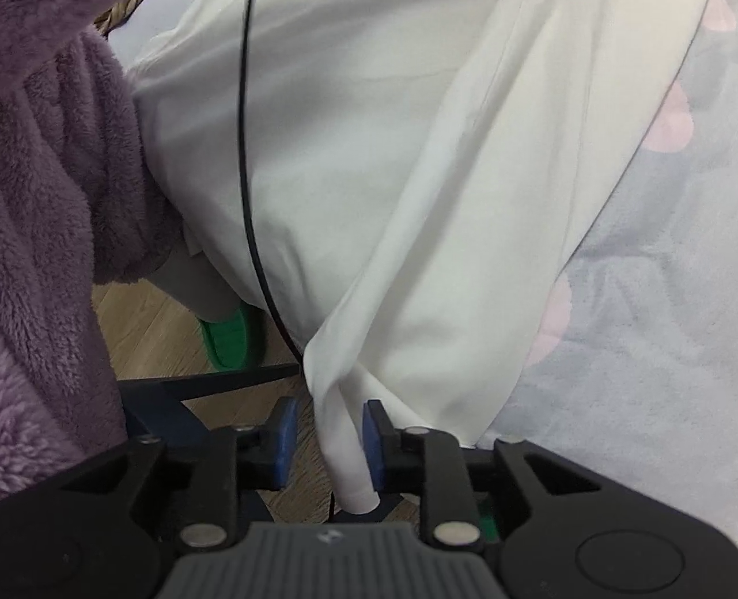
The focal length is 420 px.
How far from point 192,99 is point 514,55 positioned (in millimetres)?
208

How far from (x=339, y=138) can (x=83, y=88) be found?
16.8 cm

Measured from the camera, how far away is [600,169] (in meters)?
0.195

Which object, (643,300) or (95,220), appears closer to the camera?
(643,300)

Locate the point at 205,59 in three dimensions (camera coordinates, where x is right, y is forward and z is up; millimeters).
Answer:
(-112, 257, 172)

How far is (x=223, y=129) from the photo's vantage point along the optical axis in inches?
9.62

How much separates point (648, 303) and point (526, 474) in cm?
15.2

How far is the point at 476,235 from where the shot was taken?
0.649 feet

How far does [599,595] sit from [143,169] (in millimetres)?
328

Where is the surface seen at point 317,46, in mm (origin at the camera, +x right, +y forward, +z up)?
(-30, 241, 162)

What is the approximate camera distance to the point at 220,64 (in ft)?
0.834

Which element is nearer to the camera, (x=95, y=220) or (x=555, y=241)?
(x=555, y=241)

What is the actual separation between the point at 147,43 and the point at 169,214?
15.6 cm

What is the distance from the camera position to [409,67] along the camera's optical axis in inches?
8.79

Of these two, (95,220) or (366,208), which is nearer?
(366,208)

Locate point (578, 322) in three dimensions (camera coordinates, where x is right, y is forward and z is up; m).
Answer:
(0.100, 0.188, -0.010)

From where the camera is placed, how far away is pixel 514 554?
2.02 inches

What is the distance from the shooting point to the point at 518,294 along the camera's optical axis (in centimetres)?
19.2

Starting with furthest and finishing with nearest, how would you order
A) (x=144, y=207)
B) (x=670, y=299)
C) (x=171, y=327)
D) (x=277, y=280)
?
1. (x=171, y=327)
2. (x=144, y=207)
3. (x=277, y=280)
4. (x=670, y=299)

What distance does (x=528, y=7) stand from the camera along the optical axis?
212 mm

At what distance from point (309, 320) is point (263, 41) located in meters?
0.192

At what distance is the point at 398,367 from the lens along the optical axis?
191 mm

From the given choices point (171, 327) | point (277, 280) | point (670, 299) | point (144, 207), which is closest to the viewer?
point (670, 299)
